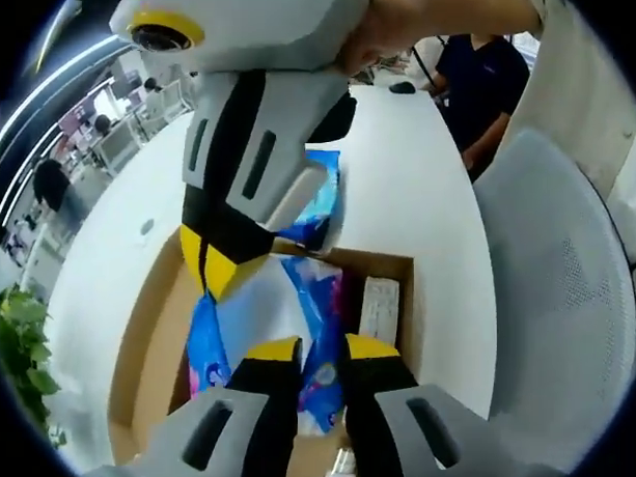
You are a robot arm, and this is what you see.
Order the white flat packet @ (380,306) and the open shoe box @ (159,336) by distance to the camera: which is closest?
The white flat packet
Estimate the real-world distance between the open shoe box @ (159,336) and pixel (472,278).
16 inches
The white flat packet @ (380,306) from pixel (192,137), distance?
6 inches
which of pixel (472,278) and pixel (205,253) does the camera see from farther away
Pixel (472,278)
